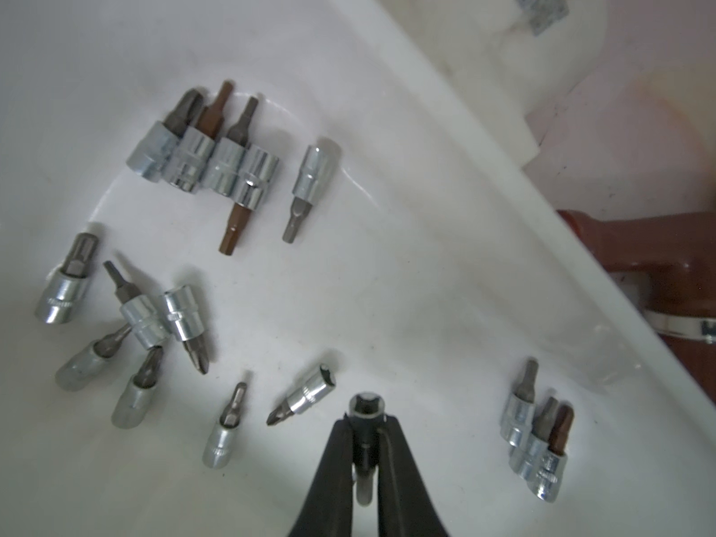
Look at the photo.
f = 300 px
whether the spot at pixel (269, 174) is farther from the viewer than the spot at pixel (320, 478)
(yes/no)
yes
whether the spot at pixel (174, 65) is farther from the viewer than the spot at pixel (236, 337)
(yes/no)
no
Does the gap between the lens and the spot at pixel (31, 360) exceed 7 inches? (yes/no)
no
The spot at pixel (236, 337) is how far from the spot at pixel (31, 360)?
2.9 inches
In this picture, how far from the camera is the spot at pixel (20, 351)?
4.5 inches
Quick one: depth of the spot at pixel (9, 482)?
3.9 inches
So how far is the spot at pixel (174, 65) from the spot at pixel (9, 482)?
5.3 inches
